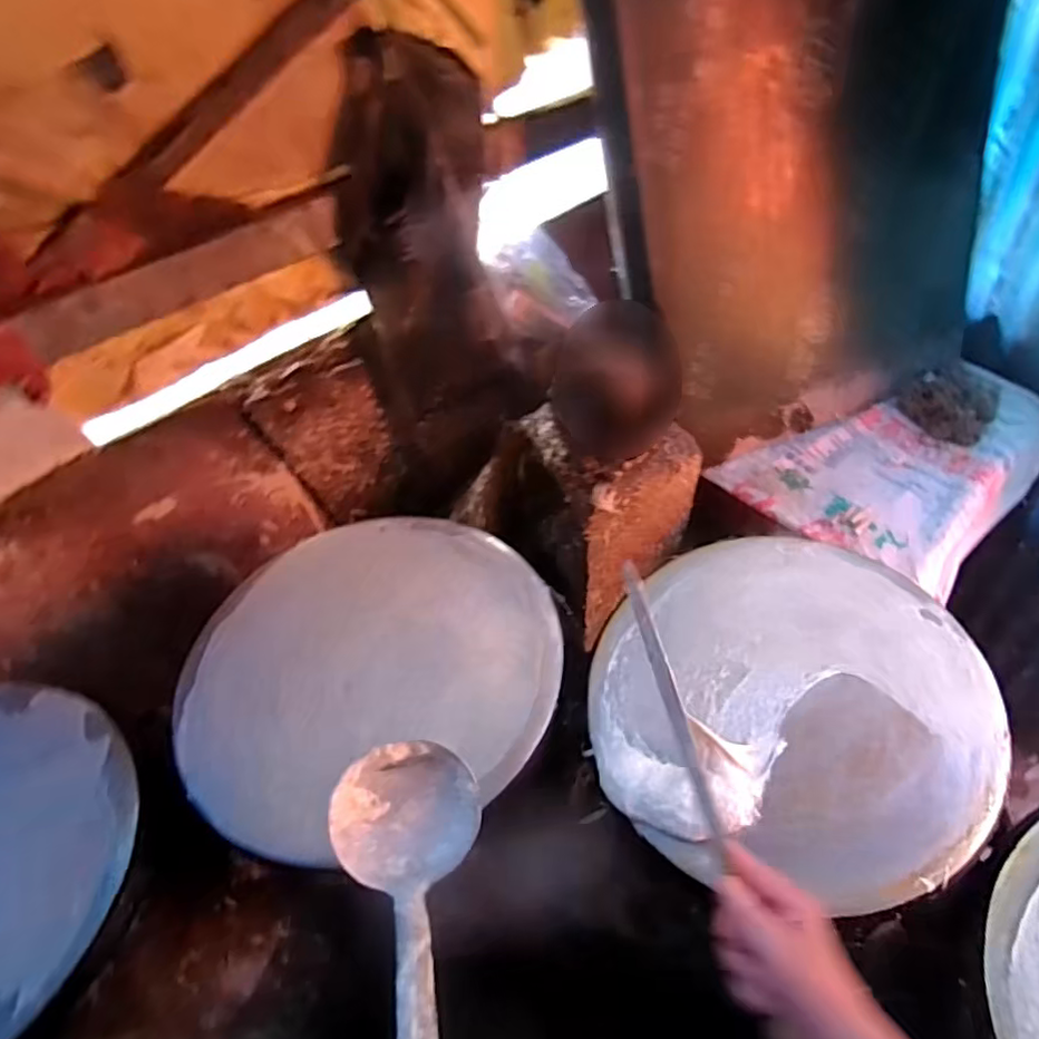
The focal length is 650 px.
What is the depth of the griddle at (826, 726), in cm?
61.7
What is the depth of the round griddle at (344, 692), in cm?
66.0
